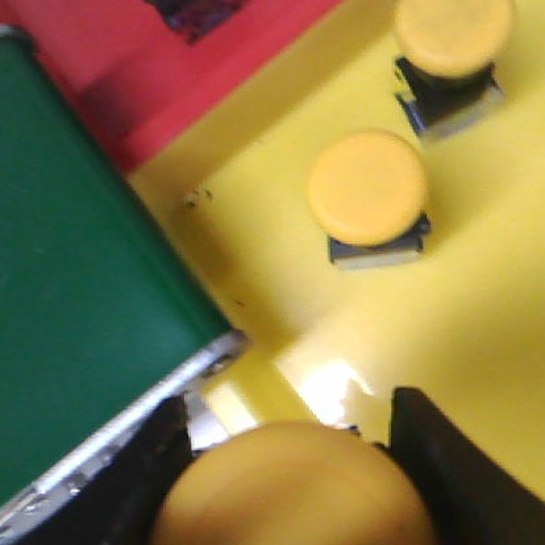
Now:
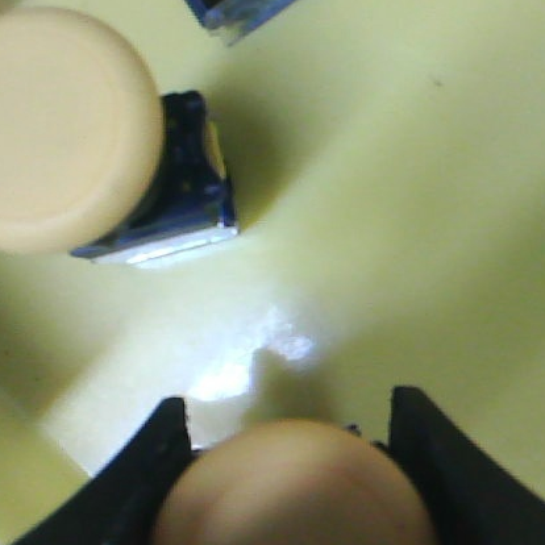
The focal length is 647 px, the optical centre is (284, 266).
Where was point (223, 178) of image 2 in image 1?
[430, 222]
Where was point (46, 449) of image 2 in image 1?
[275, 378]
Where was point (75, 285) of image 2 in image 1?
[306, 279]
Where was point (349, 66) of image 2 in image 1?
[501, 168]
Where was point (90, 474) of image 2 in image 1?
[299, 399]
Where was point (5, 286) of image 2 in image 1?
[262, 274]
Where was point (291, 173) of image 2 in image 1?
[455, 229]
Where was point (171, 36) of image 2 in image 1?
[388, 136]
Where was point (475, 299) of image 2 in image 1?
out of view
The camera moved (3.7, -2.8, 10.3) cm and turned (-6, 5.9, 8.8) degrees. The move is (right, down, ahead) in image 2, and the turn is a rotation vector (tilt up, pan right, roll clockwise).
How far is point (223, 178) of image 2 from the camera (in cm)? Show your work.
Same point in image 1: (430, 222)
Lens distortion: small
Corrected for the turn = (430, 222) rotated by (6, -5.9, -8.8) degrees = (350, 138)
Shift in x = 350 − 223 = 127 px
Pixels from centre = 350 − 284 = 66 px
Depth = (focal length × move right − pixels from centre × move ahead) ÷ shift = (647 × 3.7 − 66 × 10.3) ÷ 127 = (2393.9 − 679.8) ÷ 127 = 1714.1 ÷ 127 = 13.5 cm
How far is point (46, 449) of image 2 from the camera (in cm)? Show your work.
Same point in image 1: (275, 378)
Lens distortion: small
Corrected for the turn = (275, 378) rotated by (6, -5.9, -8.8) degrees = (221, 315)
Shift in x = 221 − 46 = 175 px
Pixels from centre = 221 − 284 = -63 px
Depth = (focal length × move right − pixels from centre × move ahead) ÷ shift = (647 × 3.7 − (-63) × 10.3) ÷ 175 = (2393.9 − (-648.9)) ÷ 175 = 3042.8 ÷ 175 = 17.4 cm
